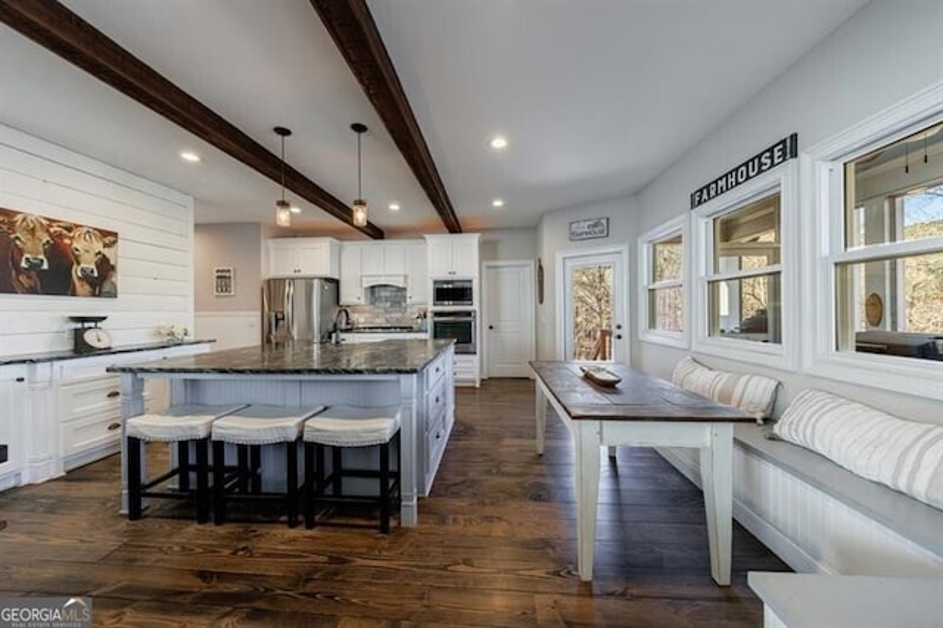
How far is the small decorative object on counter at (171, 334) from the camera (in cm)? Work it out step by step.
Endpoints: (157, 332), (190, 332)
Actual span ≈ 35.8 cm
Span in the image = 190 - 157 = 33 px
Focal length ≈ 390 px
Distance = focal length · actual span / span in the image = 390 · 35.8 / 33 = 423.1 cm
